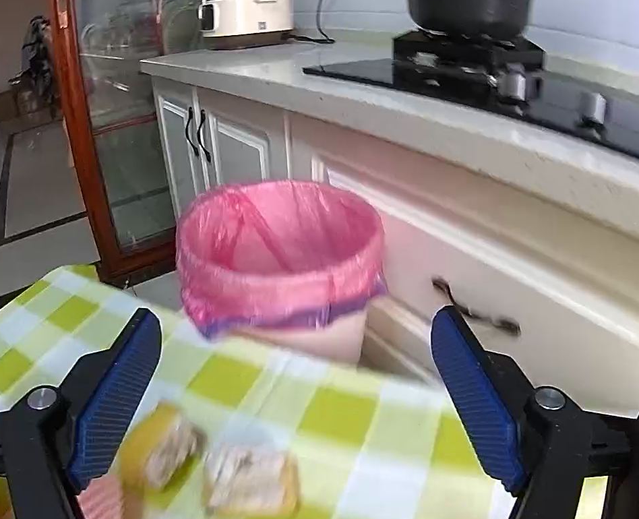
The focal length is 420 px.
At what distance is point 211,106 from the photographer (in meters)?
0.84

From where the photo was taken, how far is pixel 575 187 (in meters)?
0.29

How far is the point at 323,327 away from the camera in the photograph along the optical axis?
1.427 feet

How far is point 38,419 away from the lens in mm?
66

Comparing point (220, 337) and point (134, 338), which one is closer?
point (134, 338)

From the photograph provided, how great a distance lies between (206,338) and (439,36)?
580 millimetres

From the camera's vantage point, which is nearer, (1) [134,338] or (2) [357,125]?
(1) [134,338]

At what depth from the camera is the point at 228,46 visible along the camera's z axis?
3.588 ft

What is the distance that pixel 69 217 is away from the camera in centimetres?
193.8

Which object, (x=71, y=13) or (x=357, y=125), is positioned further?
(x=71, y=13)

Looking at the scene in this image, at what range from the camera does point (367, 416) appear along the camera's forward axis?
1.124 ft

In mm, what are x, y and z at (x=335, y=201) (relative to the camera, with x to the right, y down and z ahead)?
(22, -78, 563)

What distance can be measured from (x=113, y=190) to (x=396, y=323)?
1216 millimetres

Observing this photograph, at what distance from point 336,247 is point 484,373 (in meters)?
0.51

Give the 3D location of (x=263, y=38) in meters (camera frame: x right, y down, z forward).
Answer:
(-0.163, -0.653, 1.101)

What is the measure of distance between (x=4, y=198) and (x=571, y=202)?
2982 mm

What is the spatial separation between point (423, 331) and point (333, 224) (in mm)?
196

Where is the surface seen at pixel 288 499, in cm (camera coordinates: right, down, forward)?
(-1.9, 17.1, 25.8)

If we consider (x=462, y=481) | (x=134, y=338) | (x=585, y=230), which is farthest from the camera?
(x=585, y=230)

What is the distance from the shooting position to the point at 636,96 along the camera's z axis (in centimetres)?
54.7

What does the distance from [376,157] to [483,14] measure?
30.0 cm

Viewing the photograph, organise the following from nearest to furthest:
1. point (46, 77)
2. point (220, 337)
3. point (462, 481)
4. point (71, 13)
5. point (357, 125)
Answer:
1. point (462, 481)
2. point (220, 337)
3. point (357, 125)
4. point (71, 13)
5. point (46, 77)

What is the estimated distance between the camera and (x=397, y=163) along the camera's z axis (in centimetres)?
47.7
